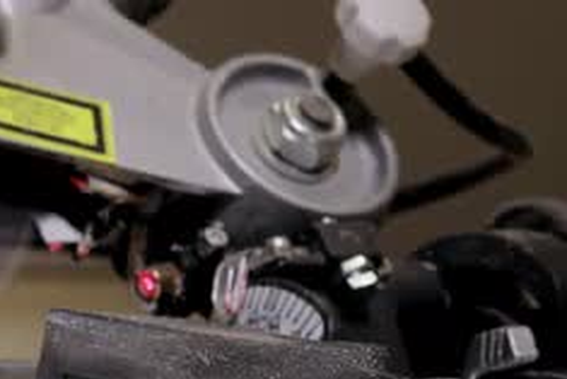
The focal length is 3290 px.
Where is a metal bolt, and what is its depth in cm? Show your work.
Location: (305, 133)
Endpoints: (264, 146), (348, 124)
Apparent size = sqrt((348 - 264)**2 + (146 - 124)**2) = 87 px
Real size ~ 3.2 cm
Depth = focal length * real size / apparent size = 3290 * 3.2 / 87 = 121.0 cm
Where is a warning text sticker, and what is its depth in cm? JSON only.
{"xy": [1, 107], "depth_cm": 112.7}
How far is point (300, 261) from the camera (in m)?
1.113
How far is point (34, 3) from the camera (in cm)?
115.2
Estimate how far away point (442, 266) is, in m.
1.115
